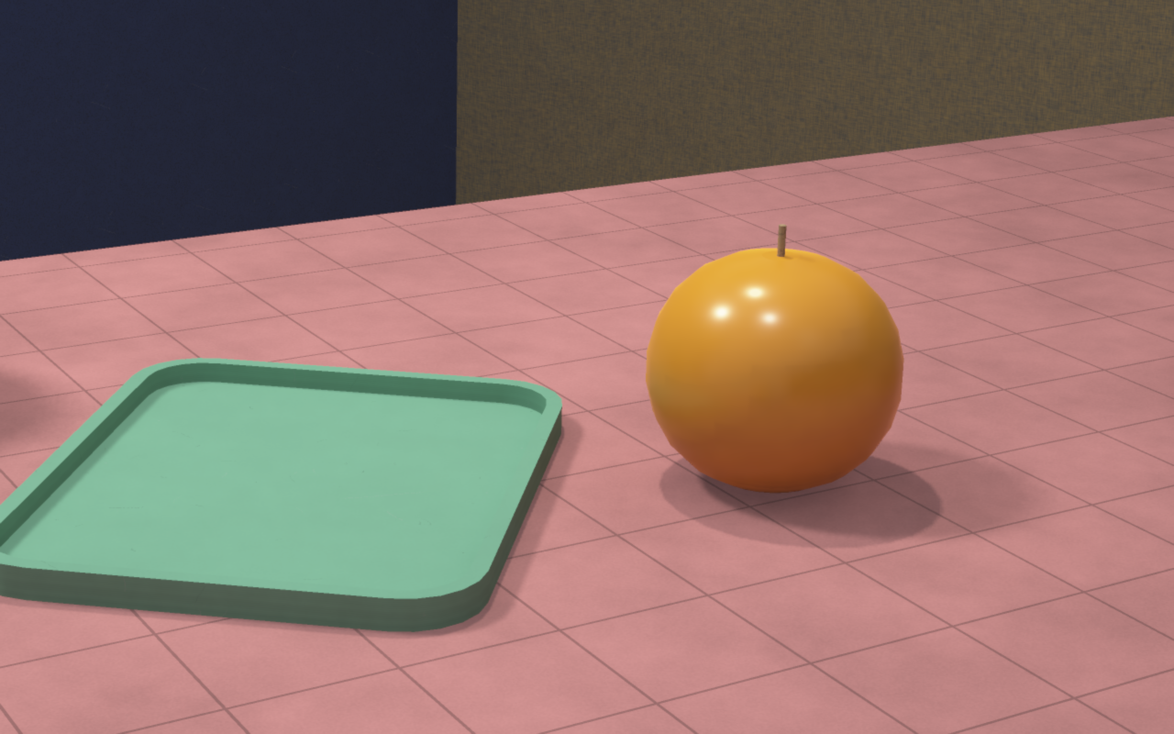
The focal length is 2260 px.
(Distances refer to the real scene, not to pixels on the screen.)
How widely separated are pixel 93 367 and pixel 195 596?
0.224 meters

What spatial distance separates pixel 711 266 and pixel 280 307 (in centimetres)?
24.9

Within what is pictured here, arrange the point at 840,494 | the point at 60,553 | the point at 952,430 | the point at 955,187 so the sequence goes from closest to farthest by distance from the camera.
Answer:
the point at 60,553 → the point at 840,494 → the point at 952,430 → the point at 955,187

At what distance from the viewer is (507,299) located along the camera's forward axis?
36.82 inches

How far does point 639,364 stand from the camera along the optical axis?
0.860 meters

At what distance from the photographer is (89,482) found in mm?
725

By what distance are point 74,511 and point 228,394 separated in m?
0.116

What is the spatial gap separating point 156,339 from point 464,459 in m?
0.179

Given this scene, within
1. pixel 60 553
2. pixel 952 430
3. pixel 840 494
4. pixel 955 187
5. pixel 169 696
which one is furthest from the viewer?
pixel 955 187

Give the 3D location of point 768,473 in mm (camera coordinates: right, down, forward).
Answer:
(57, 34, 713)

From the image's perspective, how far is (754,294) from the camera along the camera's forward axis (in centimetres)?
70.7

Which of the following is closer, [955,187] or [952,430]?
[952,430]

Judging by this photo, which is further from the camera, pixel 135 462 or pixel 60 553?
pixel 135 462

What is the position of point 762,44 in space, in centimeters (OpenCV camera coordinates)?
(28.2, -51.7, 362.1)

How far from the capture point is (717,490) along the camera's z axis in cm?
74.1

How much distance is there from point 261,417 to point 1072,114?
2.677m

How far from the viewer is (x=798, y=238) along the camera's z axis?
1038 millimetres

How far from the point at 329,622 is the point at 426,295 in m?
0.318

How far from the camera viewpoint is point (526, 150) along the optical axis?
13.104ft

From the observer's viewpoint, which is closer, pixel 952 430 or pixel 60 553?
pixel 60 553

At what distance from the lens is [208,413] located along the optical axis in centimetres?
78.8

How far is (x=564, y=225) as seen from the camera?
1.048 m

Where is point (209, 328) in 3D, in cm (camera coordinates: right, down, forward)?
(-14.9, -1.5, 88.9)
